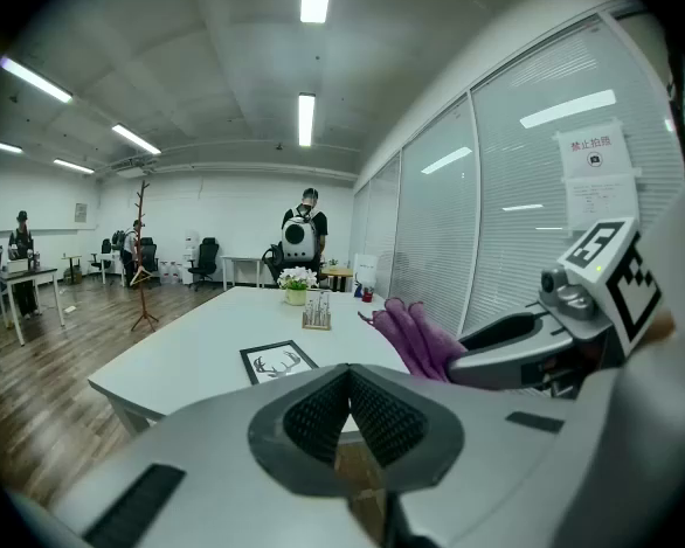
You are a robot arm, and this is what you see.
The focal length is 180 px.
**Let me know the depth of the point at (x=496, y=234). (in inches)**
approximately 31.5 inches

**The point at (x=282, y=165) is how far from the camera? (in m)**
approximately 3.653 meters

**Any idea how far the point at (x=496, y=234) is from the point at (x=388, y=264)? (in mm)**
approximately 1364 millimeters

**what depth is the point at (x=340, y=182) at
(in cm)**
approximately 415.2 centimeters

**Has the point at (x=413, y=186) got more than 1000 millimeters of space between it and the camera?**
yep

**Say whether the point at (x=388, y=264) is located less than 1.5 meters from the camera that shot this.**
nope

